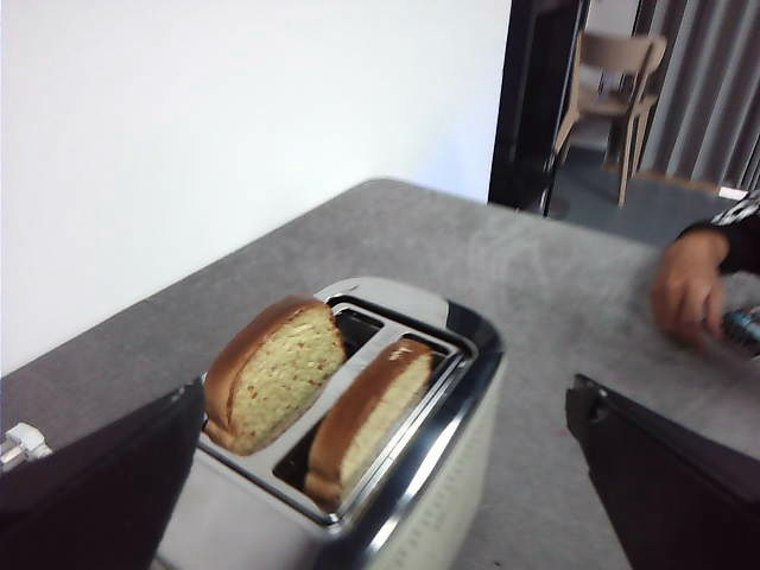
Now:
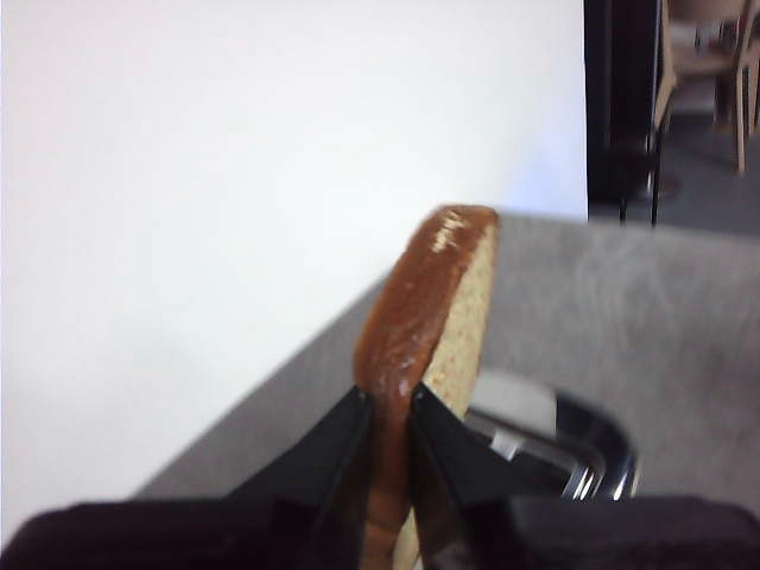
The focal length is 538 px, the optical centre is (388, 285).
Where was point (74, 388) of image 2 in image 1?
out of view
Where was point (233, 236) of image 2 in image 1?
[141, 137]
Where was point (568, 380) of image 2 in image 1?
hidden
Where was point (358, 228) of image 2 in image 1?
[271, 166]
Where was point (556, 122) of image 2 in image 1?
[471, 118]
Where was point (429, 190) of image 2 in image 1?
[346, 148]
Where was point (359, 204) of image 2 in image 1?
[276, 142]
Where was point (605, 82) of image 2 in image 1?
[517, 101]
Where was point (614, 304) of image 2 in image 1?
[499, 271]
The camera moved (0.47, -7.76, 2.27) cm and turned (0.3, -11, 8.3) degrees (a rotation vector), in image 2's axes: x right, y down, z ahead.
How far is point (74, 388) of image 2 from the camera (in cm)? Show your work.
Same point in image 1: out of view, so can't triangulate
Depth ≈ 55.5 cm
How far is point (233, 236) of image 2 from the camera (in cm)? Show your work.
Same point in image 1: (141, 137)
Lens distortion: small
Without the rotation = (141, 137) rotated by (-0.3, 11, -8.3) degrees = (240, 177)
Shift in y = 177 - 236 = -59 px
Pixels from centre = 177 - 285 = -108 px
Depth = (focal length · move down - pixels from centre · move ahead) / shift = (538 · (-7.76) - (-108) · 2.27) / (-59) = (-4174.88 - (-245.16)) / (-59) = -3929.72 / (-59) = 66.6 cm
